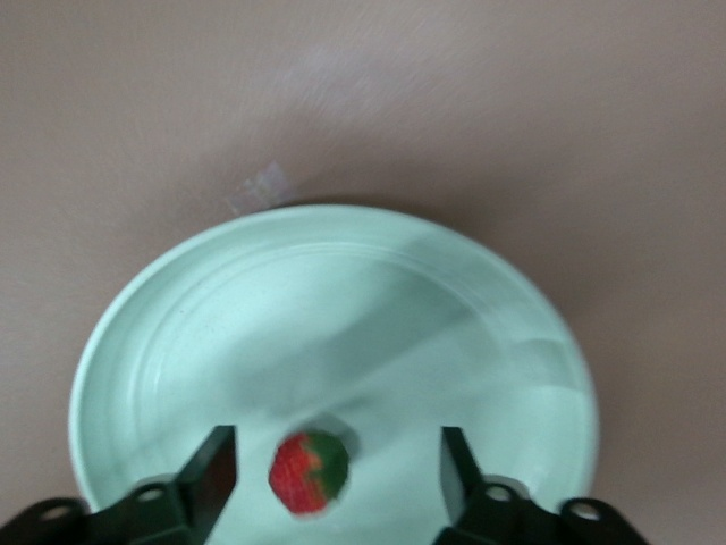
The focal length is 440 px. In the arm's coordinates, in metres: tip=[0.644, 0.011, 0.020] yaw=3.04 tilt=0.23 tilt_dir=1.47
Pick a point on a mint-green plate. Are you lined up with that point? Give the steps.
Mint-green plate: pixel (366, 318)
Where the gripper would land: (342, 404)
Gap right in the picture ~ 0.012 m
Gap up in the picture ~ 0.038 m
Picture right, in the arm's axes = (cos(yaw), sin(yaw)) = (cos(3.04), sin(3.04)) = (-0.995, 0.101)
Picture up, in the arm's axes = (-sin(yaw), cos(yaw)) = (-0.101, -0.995)
Move = gap right * picture right + gap up * picture up = 0.012 * (-0.995, 0.101) + 0.038 * (-0.101, -0.995) = (-0.016, -0.037) m
Target = tip + move = (0.644, 0.011) + (-0.016, -0.037) = (0.628, -0.026) m
Distance to move = sqrt((-0.016)**2 + (-0.037)**2) = 0.040 m
Lined up (within 0.02 m)? 0.040 >= 0.02, so no
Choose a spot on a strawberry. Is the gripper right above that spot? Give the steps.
Strawberry: pixel (309, 471)
Where the gripper would land: (342, 404)
Gap right in the picture ~ -0.012 m
Gap up in the picture ~ -0.013 m
Picture right, in the arm's axes = (cos(yaw), sin(yaw)) = (cos(3.04), sin(3.04)) = (-0.995, 0.101)
Picture up, in the arm's axes = (-sin(yaw), cos(yaw)) = (-0.101, -0.995)
Move = gap right * picture right + gap up * picture up = -0.012 * (-0.995, 0.101) + (-0.013) * (-0.101, -0.995) = (0.013, 0.012) m
Target = tip + move = (0.644, 0.011) + (0.013, 0.012) = (0.657, 0.023) m
Distance to move = sqrt(0.013**2 + 0.012**2) = 0.018 m
Lined up (within 0.02 m)? 0.018 < 0.02, so yes
